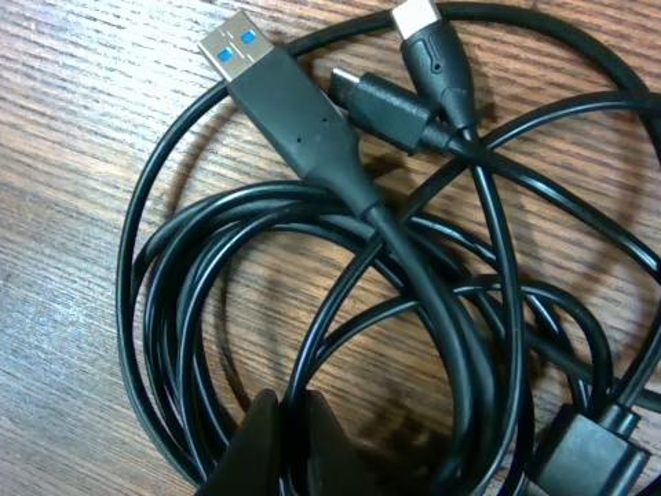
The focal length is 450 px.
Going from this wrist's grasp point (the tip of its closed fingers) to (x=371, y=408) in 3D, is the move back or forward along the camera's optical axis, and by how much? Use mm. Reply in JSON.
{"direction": "forward", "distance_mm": 21}

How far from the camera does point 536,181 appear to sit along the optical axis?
8.9cm

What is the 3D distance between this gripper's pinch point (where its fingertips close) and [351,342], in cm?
2.5

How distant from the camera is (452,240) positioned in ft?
0.33

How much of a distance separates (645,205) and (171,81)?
108mm

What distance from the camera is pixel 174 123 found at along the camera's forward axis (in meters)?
0.10

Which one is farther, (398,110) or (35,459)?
(35,459)

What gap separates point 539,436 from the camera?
109 millimetres

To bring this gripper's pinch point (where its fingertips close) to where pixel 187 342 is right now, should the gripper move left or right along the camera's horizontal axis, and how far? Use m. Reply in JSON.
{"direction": "left", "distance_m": 0.026}

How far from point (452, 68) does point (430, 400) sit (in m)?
0.08

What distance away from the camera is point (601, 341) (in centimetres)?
9.5

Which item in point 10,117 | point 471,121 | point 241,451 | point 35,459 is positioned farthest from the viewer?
point 35,459

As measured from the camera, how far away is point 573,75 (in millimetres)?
94

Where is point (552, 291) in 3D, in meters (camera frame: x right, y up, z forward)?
(0.046, -0.009, 0.097)

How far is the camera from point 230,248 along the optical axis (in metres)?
0.10

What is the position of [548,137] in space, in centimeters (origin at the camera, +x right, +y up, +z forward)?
(4.5, 2.3, 9.7)

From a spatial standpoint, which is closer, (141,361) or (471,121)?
(471,121)

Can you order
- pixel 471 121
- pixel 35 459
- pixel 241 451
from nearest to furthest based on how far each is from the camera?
pixel 241 451 < pixel 471 121 < pixel 35 459

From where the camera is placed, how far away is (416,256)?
0.275 feet

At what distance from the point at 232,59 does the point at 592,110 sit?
7.0 centimetres

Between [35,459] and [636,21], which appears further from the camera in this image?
[35,459]

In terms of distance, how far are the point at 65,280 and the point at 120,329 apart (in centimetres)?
2.8

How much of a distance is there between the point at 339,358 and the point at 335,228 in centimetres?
3.5

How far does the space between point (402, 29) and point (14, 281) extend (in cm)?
12.5

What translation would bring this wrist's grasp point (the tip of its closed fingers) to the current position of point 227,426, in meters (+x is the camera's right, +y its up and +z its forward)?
(-0.019, -0.013, 0.024)

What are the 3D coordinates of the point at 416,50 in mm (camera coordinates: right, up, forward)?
(17, 39, 89)

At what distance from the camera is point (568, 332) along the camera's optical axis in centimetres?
10.4
